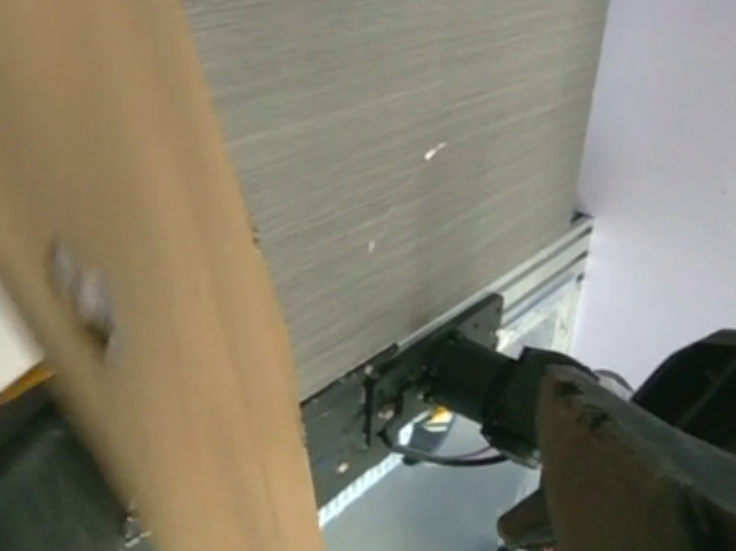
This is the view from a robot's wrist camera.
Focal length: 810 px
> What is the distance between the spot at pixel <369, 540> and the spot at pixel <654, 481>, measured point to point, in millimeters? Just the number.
663
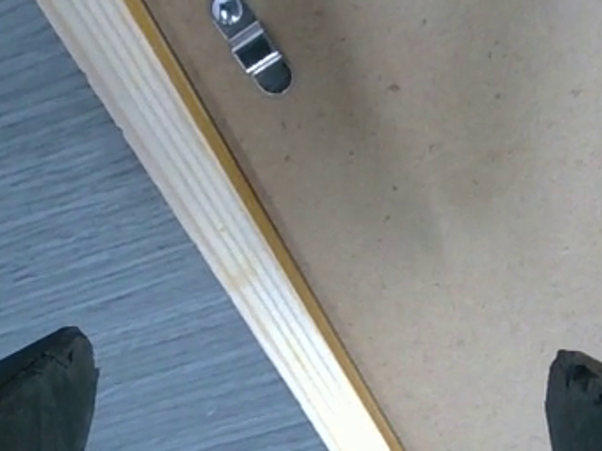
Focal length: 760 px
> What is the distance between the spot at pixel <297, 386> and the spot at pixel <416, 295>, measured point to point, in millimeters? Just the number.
39
